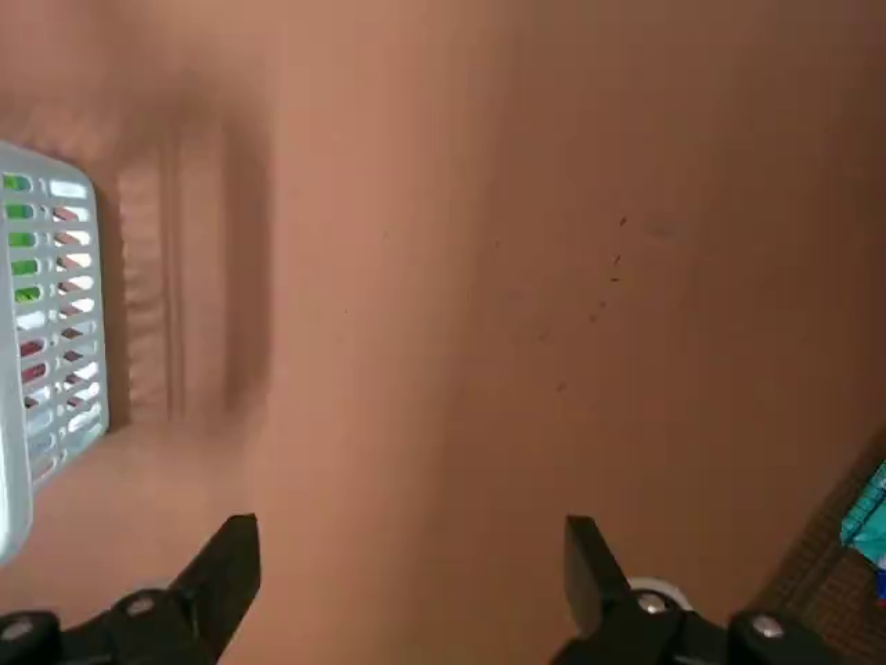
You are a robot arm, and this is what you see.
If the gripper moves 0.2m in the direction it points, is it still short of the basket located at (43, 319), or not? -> yes
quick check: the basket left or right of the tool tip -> Left.
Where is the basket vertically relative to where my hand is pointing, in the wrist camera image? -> Should be 0.038m up.
